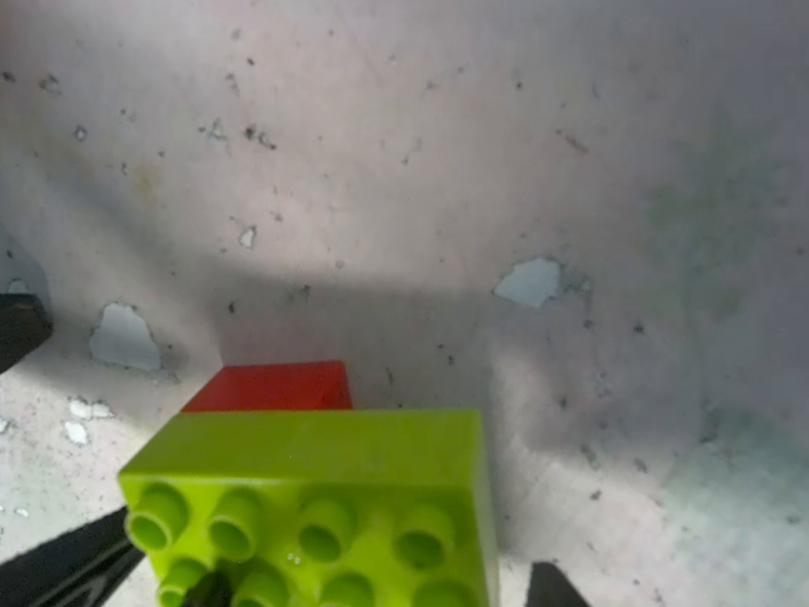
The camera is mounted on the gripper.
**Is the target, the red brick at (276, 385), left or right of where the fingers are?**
Left

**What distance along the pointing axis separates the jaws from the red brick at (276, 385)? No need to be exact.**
3 cm

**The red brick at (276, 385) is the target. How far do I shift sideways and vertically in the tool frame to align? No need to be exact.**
Left by 2 cm / up by 2 cm

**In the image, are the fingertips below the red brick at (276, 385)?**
Yes

